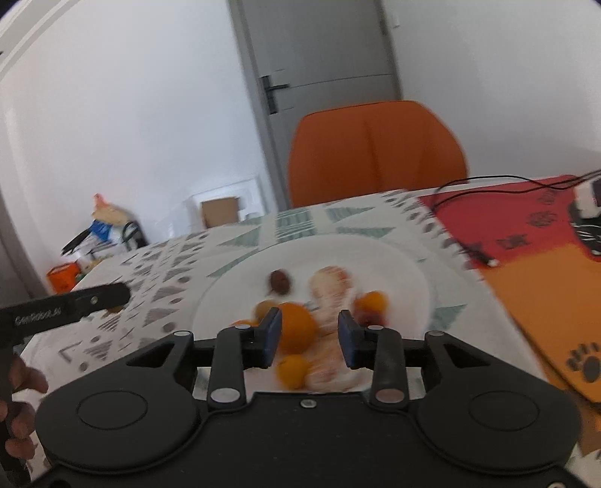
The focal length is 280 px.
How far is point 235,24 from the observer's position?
1186mm

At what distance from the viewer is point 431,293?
0.648 ft

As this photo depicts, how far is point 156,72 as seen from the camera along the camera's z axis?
4.180ft

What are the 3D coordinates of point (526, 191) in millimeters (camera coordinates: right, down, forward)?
(399, -105, 392)

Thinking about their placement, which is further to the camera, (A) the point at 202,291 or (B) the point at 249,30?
(B) the point at 249,30

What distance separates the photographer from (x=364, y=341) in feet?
0.318

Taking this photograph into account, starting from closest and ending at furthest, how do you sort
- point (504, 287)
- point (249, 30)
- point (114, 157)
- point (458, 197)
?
1. point (504, 287)
2. point (458, 197)
3. point (249, 30)
4. point (114, 157)

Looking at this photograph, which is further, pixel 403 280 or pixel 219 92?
pixel 219 92

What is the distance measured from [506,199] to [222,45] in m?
1.620

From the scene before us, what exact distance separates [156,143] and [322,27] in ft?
4.024

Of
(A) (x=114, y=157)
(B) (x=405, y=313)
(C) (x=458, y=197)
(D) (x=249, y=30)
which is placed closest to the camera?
(B) (x=405, y=313)

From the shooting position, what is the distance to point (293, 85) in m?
1.403

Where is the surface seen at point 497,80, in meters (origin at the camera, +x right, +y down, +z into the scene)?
(0.606, -0.539, 0.625)

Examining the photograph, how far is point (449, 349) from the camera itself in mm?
78

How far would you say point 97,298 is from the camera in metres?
0.140

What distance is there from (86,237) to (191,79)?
1.328 metres

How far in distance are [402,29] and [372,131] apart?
0.978 meters

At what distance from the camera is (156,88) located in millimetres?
1325

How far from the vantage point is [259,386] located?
0.184 metres

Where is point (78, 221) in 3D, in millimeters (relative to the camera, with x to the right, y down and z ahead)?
(-1830, -217, 1658)

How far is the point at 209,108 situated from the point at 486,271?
1.644 meters

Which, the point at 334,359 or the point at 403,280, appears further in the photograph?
the point at 403,280

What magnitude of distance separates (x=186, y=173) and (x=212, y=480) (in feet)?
5.982
